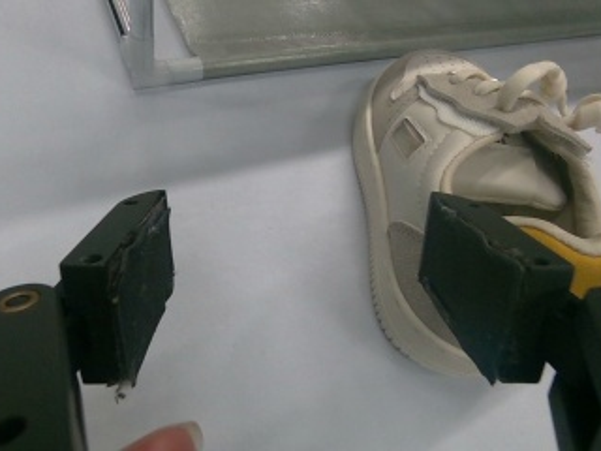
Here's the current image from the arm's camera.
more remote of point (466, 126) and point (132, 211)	Point (466, 126)
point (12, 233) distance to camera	0.14 metres
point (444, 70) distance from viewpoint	0.19 metres
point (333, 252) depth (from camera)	0.17 metres
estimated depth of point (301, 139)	0.21 metres
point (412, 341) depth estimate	0.15 metres
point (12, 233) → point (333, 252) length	0.12 metres
